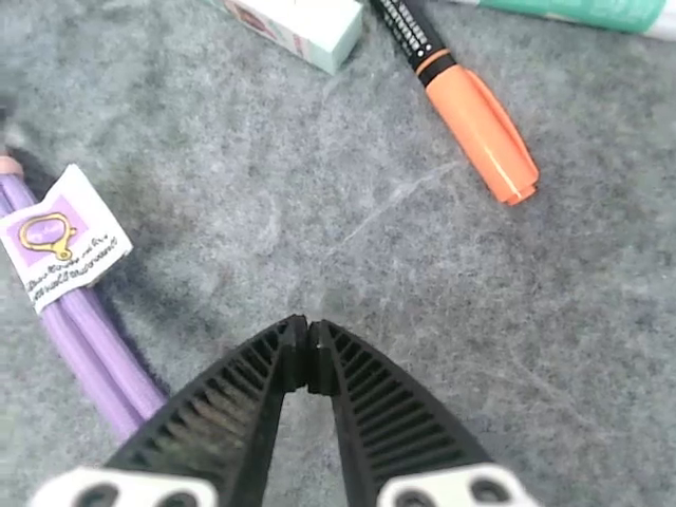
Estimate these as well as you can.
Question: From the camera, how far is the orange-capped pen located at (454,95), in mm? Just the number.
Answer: 138

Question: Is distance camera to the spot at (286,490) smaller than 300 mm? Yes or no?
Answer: Yes

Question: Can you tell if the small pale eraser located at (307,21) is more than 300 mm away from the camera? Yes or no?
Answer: No

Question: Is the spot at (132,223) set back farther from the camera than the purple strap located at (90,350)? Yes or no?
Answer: Yes

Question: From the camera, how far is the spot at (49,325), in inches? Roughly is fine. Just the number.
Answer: 5

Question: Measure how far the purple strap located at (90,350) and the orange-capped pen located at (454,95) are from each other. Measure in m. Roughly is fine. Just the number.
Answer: 0.12

